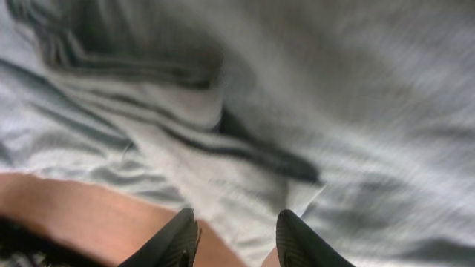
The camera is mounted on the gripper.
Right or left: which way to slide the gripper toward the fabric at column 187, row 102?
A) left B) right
A) left
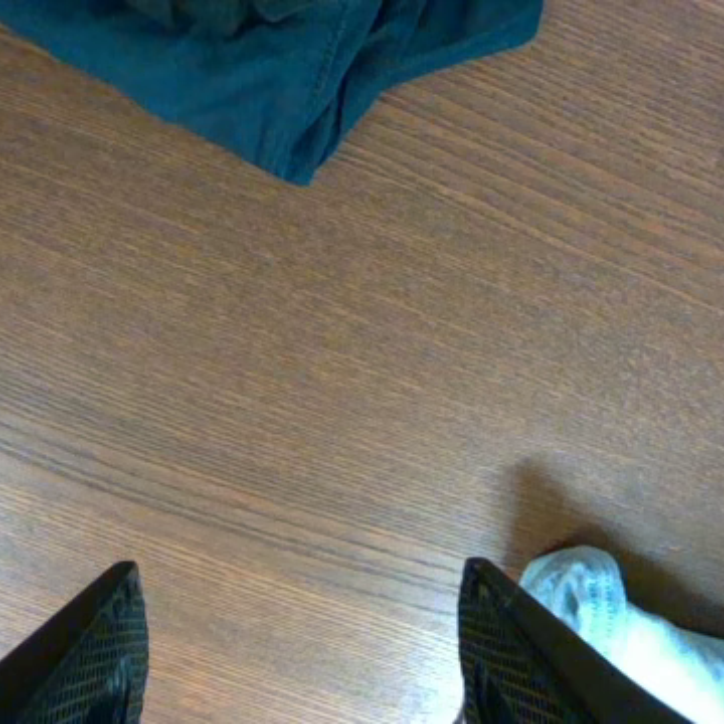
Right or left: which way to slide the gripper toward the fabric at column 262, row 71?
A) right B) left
B) left
